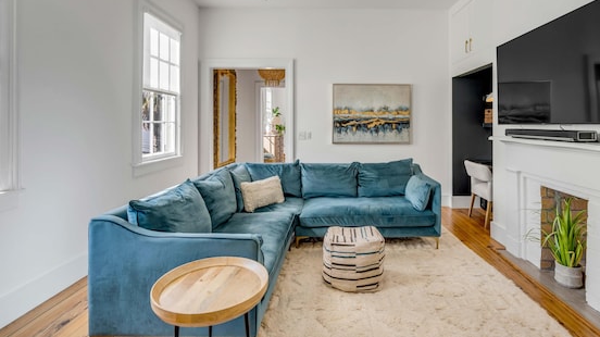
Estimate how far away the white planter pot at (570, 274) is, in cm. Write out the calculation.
Edge pixels: (554, 275), (583, 275)
Actual size ≈ 22.3 cm
Apparent size = 583 - 554 = 29 px
Focal length ≈ 340 px
Distance = focal length · actual size / apparent size = 340 · 22.3 / 29 = 261.4 cm
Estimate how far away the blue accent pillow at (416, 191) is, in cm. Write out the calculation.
Edge pixels: (418, 175), (418, 211)
Actual size ≈ 35.3 cm
Apparent size = 211 - 175 = 36 px
Distance = focal length · actual size / apparent size = 340 · 35.3 / 36 = 333.4 cm
